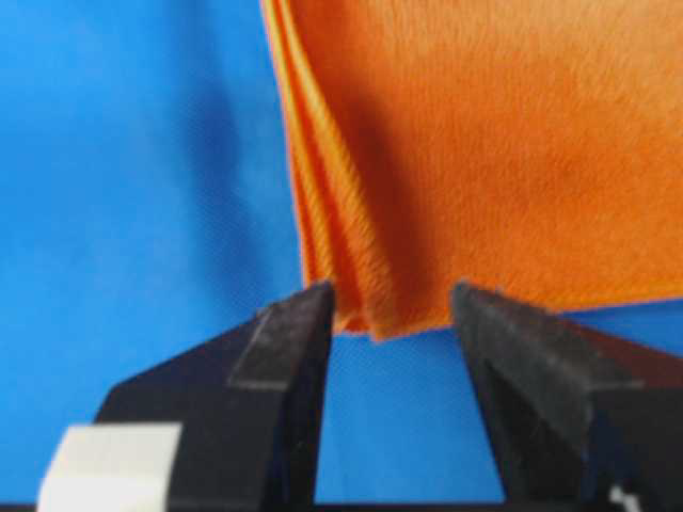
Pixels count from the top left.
Query: Locate the towel and estimate the distance from the camera (metres). Write "can't see it" for anything that's not in the picture.
Result: 502,140, 0.198 m
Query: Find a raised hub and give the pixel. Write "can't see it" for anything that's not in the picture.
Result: can't see it
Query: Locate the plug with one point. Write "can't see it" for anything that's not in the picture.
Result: can't see it
